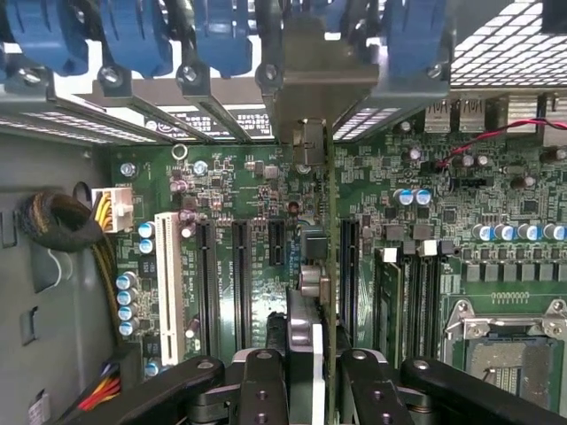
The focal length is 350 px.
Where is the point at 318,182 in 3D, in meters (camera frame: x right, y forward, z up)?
(0.020, 0.195, 0.019)

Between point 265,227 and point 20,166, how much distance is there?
0.384 feet

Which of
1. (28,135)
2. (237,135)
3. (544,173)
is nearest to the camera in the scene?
(28,135)

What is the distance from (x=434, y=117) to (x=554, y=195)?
0.088 m

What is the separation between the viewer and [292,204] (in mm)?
196

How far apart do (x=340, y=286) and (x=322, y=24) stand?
0.483 feet

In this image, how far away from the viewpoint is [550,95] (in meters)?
0.162

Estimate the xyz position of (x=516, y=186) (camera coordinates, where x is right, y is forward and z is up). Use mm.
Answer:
(130, 192, 17)

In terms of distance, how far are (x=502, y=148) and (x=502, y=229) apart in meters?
0.046

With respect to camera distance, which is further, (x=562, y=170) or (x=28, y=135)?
(x=562, y=170)

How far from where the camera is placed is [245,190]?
0.650 feet

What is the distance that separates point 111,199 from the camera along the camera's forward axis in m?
0.177

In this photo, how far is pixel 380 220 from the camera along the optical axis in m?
0.199

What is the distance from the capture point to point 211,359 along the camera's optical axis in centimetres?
10.0

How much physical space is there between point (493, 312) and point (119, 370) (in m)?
0.214

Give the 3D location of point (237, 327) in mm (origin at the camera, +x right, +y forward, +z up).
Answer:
(-26, 204, -65)

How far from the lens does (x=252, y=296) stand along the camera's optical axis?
0.204m

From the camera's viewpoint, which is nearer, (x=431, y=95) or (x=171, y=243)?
(x=431, y=95)

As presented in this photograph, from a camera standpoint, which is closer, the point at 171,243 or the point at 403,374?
the point at 403,374

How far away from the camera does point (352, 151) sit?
196 mm

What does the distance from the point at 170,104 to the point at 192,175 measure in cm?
9.5

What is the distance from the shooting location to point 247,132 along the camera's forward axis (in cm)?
16.4

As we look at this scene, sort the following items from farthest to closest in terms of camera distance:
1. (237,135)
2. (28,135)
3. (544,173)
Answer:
1. (544,173)
2. (237,135)
3. (28,135)
